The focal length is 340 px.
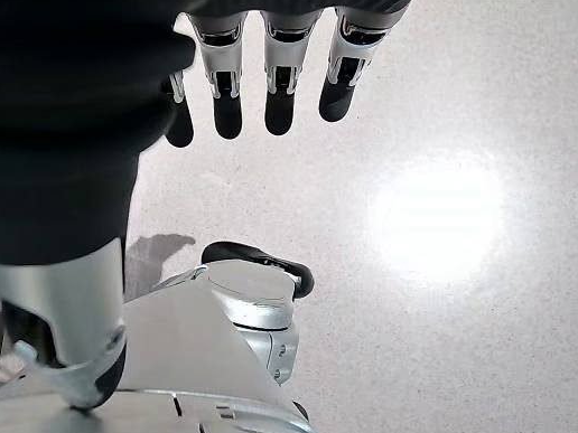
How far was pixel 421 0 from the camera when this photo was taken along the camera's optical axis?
2.211 ft

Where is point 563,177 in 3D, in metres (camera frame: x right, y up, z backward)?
(0.464, 0.067, -0.624)

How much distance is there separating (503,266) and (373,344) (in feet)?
0.83

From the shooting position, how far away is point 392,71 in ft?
2.18

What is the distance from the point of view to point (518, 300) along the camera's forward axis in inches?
23.79

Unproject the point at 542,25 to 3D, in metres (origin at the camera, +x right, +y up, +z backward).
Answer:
(0.456, 0.347, -0.654)

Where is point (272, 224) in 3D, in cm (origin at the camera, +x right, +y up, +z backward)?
(-3.2, -1.5, -64.7)

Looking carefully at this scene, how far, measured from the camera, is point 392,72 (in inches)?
26.15

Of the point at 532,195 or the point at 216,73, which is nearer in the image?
the point at 216,73

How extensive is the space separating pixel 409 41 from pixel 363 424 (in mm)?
692

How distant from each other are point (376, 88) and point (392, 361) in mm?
491

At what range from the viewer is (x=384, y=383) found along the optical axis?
0.60m

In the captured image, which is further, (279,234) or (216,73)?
(279,234)

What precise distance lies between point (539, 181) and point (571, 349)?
27.5 centimetres

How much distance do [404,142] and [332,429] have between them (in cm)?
51.8

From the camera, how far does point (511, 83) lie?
64.7 cm

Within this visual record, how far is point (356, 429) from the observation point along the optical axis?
0.60 meters

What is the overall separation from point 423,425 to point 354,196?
39.5cm

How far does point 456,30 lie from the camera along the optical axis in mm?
663

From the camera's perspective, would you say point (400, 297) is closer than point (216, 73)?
No

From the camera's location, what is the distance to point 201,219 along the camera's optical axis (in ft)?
2.17
